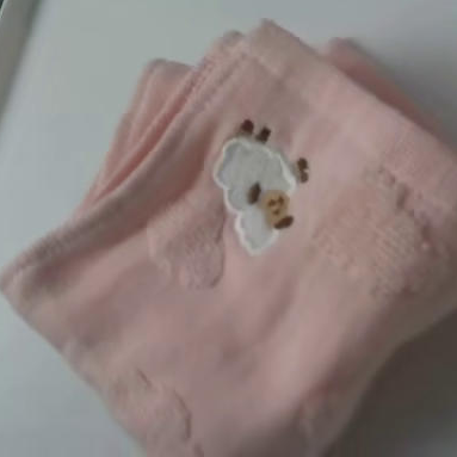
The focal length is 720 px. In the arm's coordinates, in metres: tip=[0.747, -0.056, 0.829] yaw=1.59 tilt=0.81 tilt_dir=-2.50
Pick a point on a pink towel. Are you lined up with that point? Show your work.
Pink towel: pixel (277, 223)
Spot straight below the gripper: (448, 354)
Error right in the image: about -0.031 m
Error up in the image: about 0.037 m
Image right, in the arm's axes = (cos(yaw), sin(yaw)) = (cos(1.59), sin(1.59)) = (-0.019, 1.000)
Image up, in the arm's axes = (-sin(yaw), cos(yaw)) = (-1.000, -0.019)
Move = error right * image right + error up * image up = -0.031 * (-0.019, 1.000) + 0.037 * (-1.000, -0.019) = (-0.036, -0.032) m
Target = tip + move = (0.747, -0.056) + (-0.036, -0.032) = (0.711, -0.088) m
Distance to move = sqrt((-0.036)^2 + (-0.032)^2) = 0.048 m
Lined up (within 0.02 m)? 0.048 >= 0.02, so no
